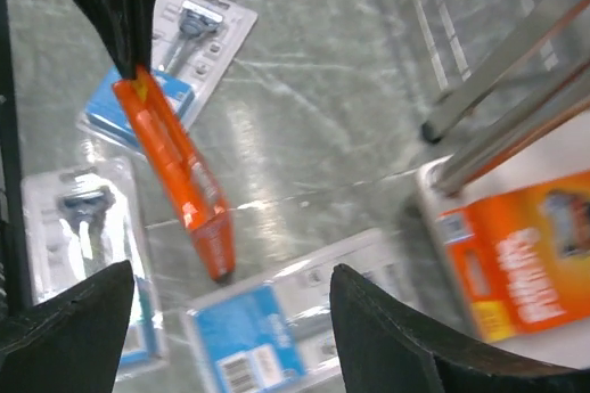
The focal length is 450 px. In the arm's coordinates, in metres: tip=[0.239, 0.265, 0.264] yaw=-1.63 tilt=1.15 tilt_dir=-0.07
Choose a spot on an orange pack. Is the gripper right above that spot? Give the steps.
Orange pack: at (523, 247)
Spot straight below the gripper: (230, 315)
Error right in the image: about 0.211 m
Error up in the image: about 0.045 m
Image right, in the arm's axes = (cos(yaw), sin(yaw)) = (cos(-1.63), sin(-1.63)) = (-0.059, -0.998)
Image up, in the arm's axes = (-sin(yaw), cos(yaw)) = (0.998, -0.059)
Move = error right * image right + error up * image up = 0.211 * (-0.059, -0.998) + 0.045 * (0.998, -0.059) = (0.032, -0.213) m
Goal = tip + move = (0.239, 0.265) + (0.032, -0.213) = (0.271, 0.052) m
Length of the move = sqrt(0.032^2 + (-0.213)^2) = 0.215 m
Lined up (within 0.02 m)? 0.215 >= 0.02, so no
